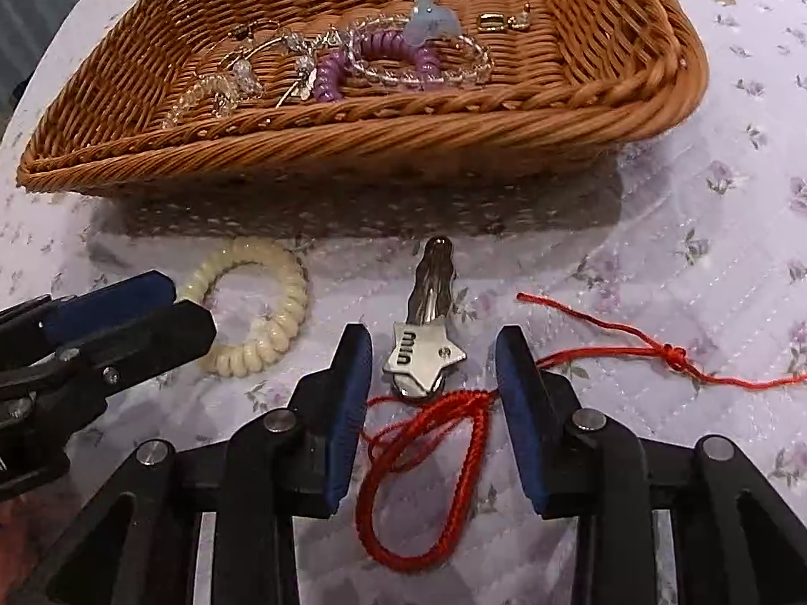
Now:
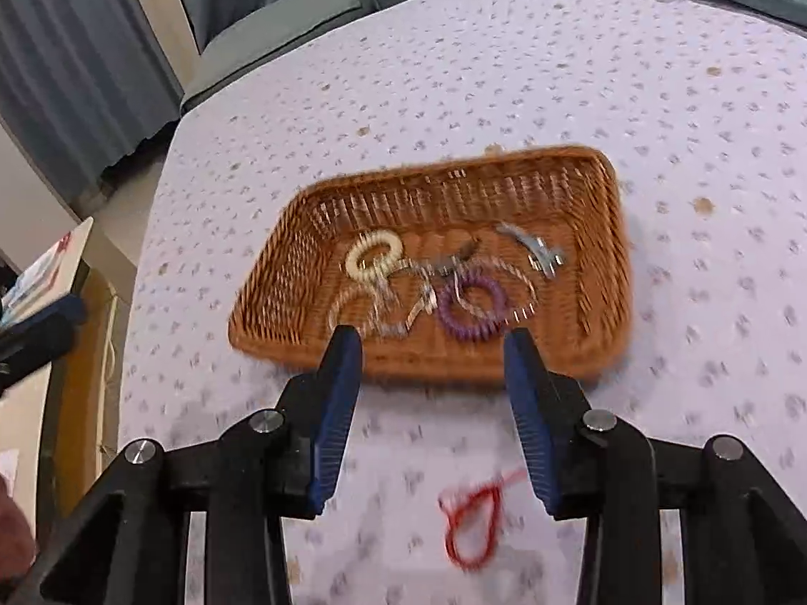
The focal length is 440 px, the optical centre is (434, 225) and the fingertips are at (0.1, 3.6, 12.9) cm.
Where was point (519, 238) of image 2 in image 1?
[455, 5]
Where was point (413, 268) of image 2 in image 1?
[290, 43]
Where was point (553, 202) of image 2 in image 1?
out of view
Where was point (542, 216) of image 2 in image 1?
out of view
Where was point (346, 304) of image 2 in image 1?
[189, 109]
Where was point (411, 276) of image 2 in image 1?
[285, 54]
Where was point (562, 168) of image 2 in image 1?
out of view
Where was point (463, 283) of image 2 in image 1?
[365, 50]
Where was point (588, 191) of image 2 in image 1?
out of view
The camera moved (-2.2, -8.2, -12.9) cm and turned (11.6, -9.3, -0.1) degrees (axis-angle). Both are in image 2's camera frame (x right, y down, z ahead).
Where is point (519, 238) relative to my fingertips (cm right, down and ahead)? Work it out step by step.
Match in image 1: (455, 5)
Lens distortion: too large to triangulate
Estimated depth: about 34.4 cm
Right of the camera: about 6.8 cm
Down from the camera: about 1.1 cm
Offset = (right, down, depth) - fingertips = (6.8, 1.1, 34.4) - (0.1, 3.6, 12.9) = (6.7, -2.5, 21.5) cm
Between the fingers? no
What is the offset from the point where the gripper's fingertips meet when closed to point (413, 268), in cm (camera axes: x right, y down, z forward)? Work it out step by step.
Match in image 1: (290, 43)
Lens distortion: too large to triangulate
Estimated depth: about 34.9 cm
Right of the camera = (x - centre x) * depth / focal length = (413 - 434) * 34.9 / 440 = -1.7 cm
Down from the camera = (y - centre y) * depth / focal length = (268 - 225) * 34.9 / 440 = 3.4 cm
Offset = (right, down, depth) - fingertips = (-1.7, 3.4, 34.9) - (0.1, 3.6, 12.9) = (-1.8, -0.2, 22.0) cm
Between the fingers? no
